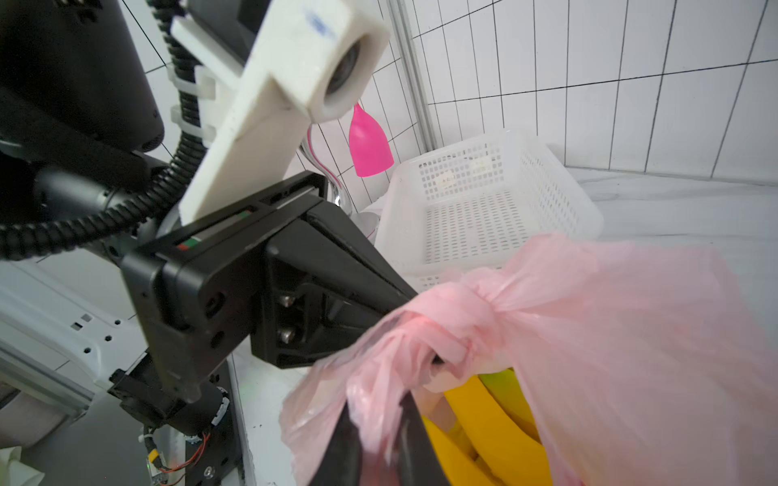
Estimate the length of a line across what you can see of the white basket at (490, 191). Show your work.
Physical size ≈ 27.2 cm
Edges: (377, 235), (571, 176)
Size in pixels = √((571 - 377)² + (235 - 176)²) = 203 px
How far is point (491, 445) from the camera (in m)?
0.204
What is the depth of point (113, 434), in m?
0.448
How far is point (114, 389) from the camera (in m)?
0.299
